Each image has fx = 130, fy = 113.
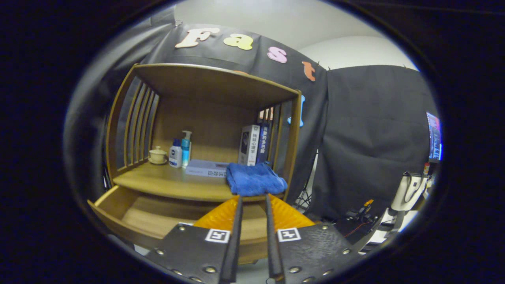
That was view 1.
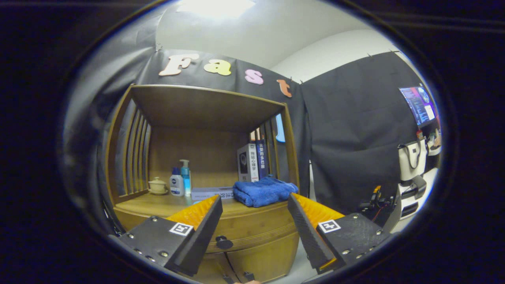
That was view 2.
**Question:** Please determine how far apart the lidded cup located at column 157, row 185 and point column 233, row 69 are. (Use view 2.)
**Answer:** 41 in

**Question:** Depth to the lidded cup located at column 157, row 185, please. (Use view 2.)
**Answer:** 15 in

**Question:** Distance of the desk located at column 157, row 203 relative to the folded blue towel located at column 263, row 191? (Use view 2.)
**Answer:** 13 in

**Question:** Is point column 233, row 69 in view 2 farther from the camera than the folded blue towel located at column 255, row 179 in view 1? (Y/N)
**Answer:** Y

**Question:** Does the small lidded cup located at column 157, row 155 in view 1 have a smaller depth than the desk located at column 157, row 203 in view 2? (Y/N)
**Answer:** N

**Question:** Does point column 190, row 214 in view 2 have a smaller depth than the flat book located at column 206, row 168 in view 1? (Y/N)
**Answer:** Y

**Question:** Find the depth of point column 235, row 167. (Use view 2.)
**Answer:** 26 in

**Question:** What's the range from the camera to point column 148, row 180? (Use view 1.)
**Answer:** 11 in

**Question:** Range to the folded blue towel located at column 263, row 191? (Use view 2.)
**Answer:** 13 in

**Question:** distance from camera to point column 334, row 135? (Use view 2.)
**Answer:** 40 in

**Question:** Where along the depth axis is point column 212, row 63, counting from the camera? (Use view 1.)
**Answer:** 22 in

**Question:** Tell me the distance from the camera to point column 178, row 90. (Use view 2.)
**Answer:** 12 in

